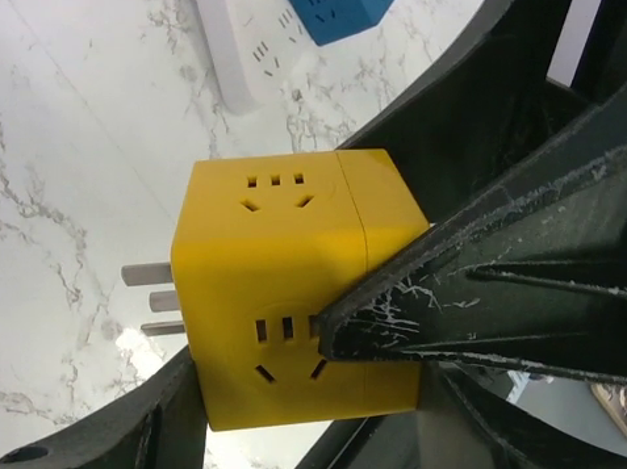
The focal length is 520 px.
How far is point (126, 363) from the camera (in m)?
0.33
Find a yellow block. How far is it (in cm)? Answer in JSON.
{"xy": [278, 234], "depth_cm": 11.2}
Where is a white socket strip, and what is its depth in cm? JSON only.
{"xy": [256, 37], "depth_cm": 37.1}
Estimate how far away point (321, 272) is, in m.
0.11
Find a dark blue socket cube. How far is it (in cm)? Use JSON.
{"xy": [338, 7], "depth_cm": 37.9}
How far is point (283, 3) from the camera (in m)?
0.39
